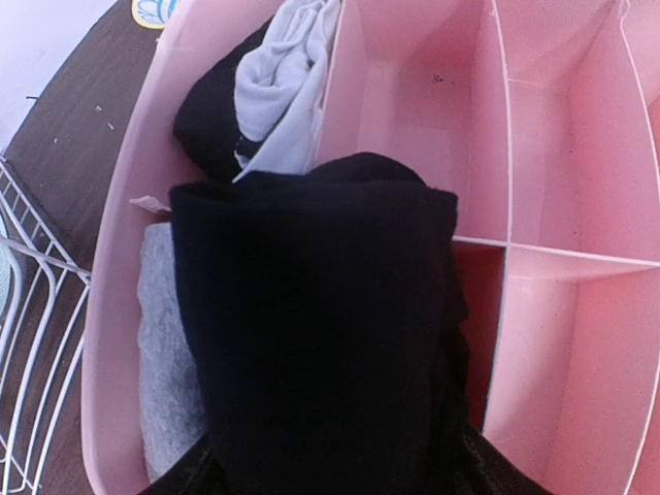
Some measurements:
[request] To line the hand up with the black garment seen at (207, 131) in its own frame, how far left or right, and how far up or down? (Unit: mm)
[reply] left 45 mm, then up 79 mm
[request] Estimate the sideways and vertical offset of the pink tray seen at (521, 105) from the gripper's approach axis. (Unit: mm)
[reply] right 99 mm, then up 92 mm
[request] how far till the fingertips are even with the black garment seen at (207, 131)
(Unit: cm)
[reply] about 5.3 cm
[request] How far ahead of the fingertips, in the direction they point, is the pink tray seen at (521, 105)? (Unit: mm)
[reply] about 114 mm
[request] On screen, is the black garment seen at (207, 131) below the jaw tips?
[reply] no
